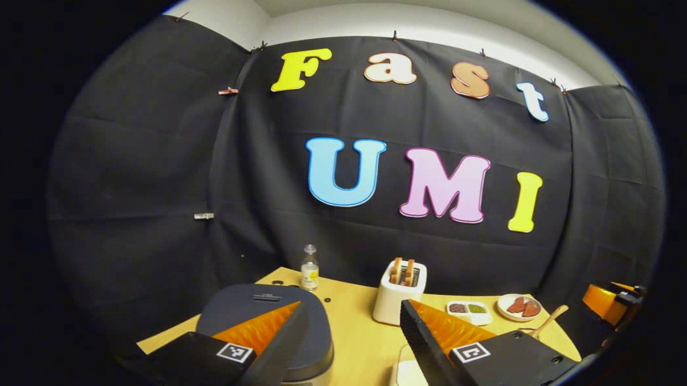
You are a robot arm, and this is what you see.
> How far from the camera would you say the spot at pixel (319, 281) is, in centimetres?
75.2 centimetres.
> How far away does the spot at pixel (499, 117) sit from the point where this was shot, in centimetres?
61.7 centimetres.
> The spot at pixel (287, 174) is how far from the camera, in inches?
35.7 inches.
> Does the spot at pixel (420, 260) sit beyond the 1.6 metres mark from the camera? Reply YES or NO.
NO.
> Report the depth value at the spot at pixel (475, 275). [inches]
26.6 inches.
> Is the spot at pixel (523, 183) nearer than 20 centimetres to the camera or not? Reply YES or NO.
NO.
